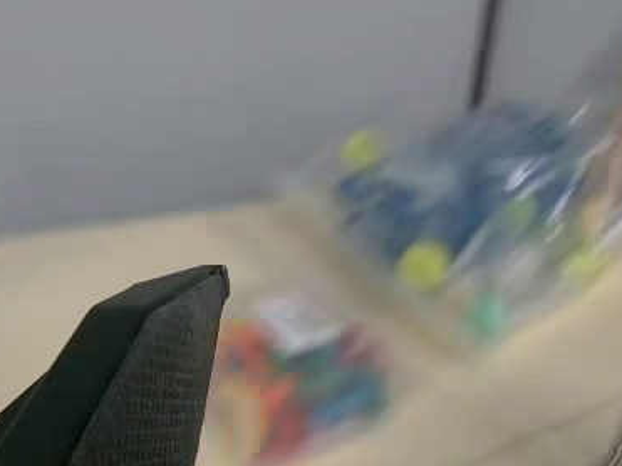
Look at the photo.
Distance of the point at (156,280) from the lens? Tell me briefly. Around 9.8 centimeters.
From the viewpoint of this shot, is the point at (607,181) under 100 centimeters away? yes
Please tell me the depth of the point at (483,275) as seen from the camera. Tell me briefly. Estimated at 47.2 centimeters.
